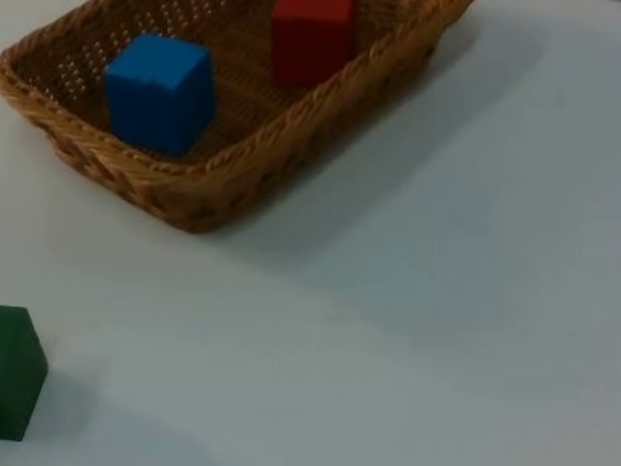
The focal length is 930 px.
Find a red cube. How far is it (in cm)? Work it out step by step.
Pixel: (315, 16)
Edge pixels: (272, 32), (354, 32)
Apparent size = 354 − 272 = 82 px
Real size ≈ 5.3 cm
Distance = focal length × real size / apparent size = 930 × 5.3 / 82 = 60.1 cm
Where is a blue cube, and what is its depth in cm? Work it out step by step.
Pixel: (161, 80)
Edge pixels: (106, 95), (213, 95)
Apparent size = 213 − 106 = 107 px
Real size ≈ 6.8 cm
Distance = focal length × real size / apparent size = 930 × 6.8 / 107 = 59.1 cm
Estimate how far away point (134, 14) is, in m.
0.638
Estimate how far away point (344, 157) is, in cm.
59.9
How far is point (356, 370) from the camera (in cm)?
48.7
